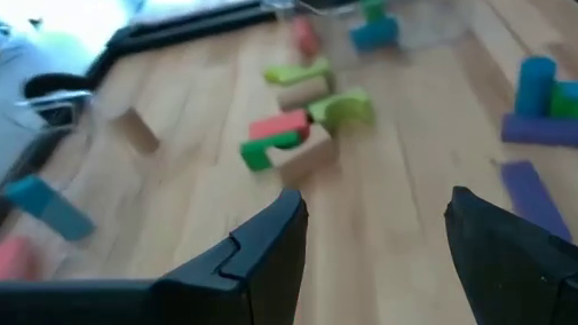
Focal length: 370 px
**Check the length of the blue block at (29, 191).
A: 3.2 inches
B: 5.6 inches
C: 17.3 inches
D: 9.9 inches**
A

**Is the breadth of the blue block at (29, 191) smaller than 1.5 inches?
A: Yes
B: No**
A

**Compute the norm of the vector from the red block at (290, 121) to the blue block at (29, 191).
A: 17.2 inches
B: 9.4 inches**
B

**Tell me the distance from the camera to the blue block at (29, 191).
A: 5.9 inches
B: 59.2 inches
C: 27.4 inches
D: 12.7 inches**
D

